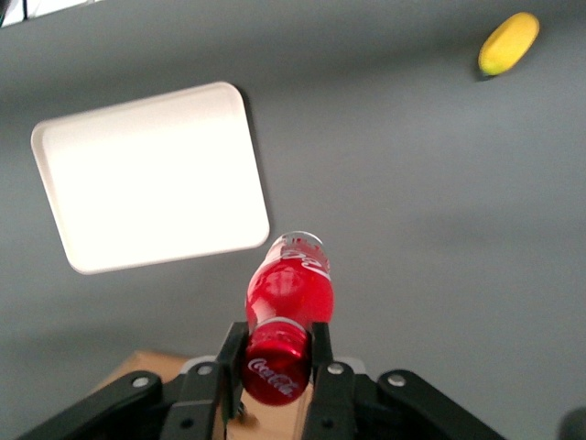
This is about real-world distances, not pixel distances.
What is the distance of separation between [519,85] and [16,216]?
2.800 feet

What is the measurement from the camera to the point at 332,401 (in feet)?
0.30

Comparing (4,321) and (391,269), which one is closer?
(391,269)

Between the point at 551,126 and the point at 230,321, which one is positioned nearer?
the point at 551,126

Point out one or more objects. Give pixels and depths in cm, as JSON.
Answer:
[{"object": "tray", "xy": [146, 174], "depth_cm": 58.4}, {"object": "coke bottle", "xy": [288, 298], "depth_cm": 15.8}]

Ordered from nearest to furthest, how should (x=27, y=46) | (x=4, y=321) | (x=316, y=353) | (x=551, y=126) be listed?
1. (x=316, y=353)
2. (x=551, y=126)
3. (x=27, y=46)
4. (x=4, y=321)

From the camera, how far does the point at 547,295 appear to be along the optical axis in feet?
1.87

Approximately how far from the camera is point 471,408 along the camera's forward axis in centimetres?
61.8

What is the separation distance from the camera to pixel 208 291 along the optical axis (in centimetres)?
61.6

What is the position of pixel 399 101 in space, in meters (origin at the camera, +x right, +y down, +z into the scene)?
(0.155, -0.180, 0.530)

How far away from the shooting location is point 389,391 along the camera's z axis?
98 millimetres

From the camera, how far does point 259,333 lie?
13.1cm

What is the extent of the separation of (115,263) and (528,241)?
0.69 metres

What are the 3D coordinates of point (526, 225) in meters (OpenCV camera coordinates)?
(0.360, 0.008, 0.551)

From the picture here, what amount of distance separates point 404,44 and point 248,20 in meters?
0.23

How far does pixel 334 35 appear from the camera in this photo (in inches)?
20.46

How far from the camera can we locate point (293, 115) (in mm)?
547

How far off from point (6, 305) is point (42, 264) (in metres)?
0.12
